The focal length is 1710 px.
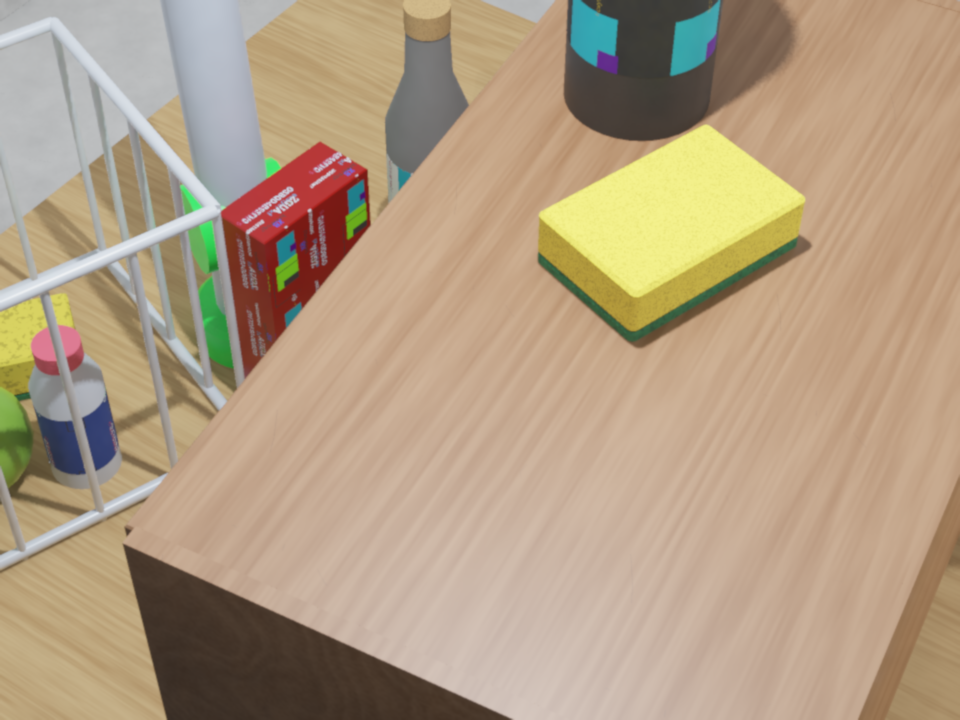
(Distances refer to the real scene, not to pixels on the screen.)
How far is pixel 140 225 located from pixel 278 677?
0.636 metres

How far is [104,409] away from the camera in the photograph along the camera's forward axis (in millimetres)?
1071

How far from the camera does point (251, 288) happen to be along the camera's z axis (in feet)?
3.455

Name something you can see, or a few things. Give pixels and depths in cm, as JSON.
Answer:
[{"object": "bottle", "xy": [60, 415], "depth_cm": 105.0}]

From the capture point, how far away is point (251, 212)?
1.028 metres

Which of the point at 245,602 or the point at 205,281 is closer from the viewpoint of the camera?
the point at 245,602

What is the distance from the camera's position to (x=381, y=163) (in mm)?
1321

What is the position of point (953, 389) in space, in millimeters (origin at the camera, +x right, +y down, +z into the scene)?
(207, 13, 748)

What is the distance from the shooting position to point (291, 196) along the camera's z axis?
1.038 meters

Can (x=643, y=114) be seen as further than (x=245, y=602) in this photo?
Yes

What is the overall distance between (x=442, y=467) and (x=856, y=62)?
1.148ft

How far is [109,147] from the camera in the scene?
3.648ft

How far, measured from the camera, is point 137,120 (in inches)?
40.32

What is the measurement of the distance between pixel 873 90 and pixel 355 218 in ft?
1.119

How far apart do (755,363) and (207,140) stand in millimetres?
436

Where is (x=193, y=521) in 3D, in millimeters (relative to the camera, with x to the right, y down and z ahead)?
(-117, 66, 697)

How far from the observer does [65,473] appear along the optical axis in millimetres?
1094

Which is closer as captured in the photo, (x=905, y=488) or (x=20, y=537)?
(x=905, y=488)
